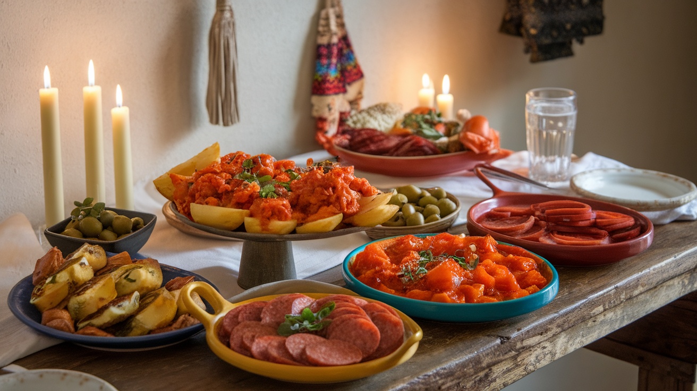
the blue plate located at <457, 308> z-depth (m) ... 1.105
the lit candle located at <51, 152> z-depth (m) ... 1.428
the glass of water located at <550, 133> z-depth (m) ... 1.710
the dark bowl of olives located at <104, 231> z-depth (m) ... 1.258
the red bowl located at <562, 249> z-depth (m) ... 1.292
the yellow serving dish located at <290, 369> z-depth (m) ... 0.976
